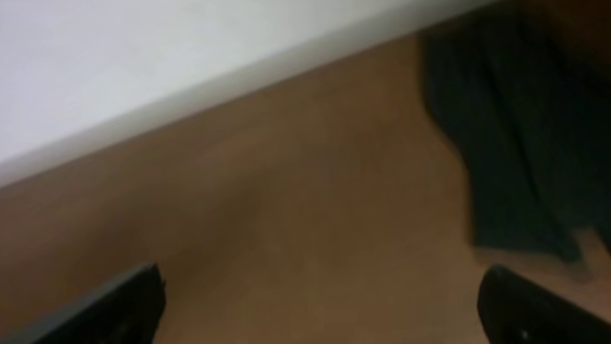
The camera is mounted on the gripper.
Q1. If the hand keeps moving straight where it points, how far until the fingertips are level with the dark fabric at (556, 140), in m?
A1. 0.276 m.

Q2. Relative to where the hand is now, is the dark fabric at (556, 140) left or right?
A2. Right.

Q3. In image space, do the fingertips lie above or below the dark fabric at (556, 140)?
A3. Below.

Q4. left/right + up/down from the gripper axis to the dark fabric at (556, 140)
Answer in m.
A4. 0.258 m right, 0.068 m down.

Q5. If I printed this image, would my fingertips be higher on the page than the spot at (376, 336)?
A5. Yes.

